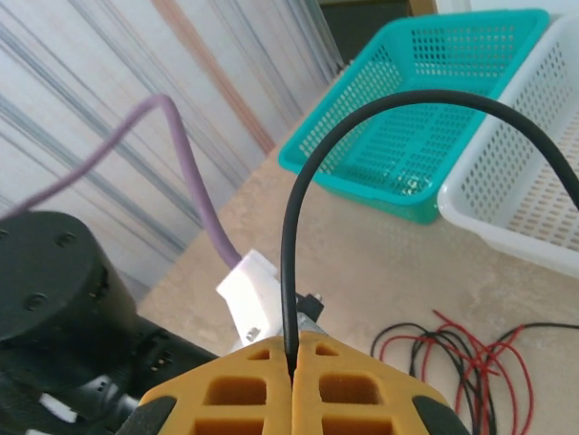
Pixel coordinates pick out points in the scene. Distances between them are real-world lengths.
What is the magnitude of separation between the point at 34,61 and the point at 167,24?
0.712ft

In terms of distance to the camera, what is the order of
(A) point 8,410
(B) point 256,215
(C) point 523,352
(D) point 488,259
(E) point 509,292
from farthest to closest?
1. (B) point 256,215
2. (D) point 488,259
3. (E) point 509,292
4. (C) point 523,352
5. (A) point 8,410

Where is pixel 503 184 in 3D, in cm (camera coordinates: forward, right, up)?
(45.3, 26.1, 3.9)

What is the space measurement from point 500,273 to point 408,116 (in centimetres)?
32.6

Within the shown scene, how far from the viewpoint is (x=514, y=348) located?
1.247 ft

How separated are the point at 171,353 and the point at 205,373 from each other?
0.144 m

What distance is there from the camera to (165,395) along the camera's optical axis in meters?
0.065

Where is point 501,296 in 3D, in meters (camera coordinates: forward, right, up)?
(0.414, 0.235, -0.088)

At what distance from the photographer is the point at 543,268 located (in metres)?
0.409

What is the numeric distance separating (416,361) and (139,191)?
0.557 metres

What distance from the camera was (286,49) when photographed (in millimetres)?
809

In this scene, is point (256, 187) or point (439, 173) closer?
point (439, 173)

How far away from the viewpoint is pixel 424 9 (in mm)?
702

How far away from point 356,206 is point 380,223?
2.14 inches

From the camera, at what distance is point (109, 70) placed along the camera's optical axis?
61.4cm

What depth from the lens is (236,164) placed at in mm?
827

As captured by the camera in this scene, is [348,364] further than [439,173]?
No

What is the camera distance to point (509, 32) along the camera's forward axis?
0.535 m

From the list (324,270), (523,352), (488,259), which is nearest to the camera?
(523,352)

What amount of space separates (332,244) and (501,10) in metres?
0.414

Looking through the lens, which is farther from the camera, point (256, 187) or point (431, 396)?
point (256, 187)

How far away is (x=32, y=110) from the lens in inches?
22.31

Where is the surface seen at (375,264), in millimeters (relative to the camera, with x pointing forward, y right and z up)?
(515, 117, -64)
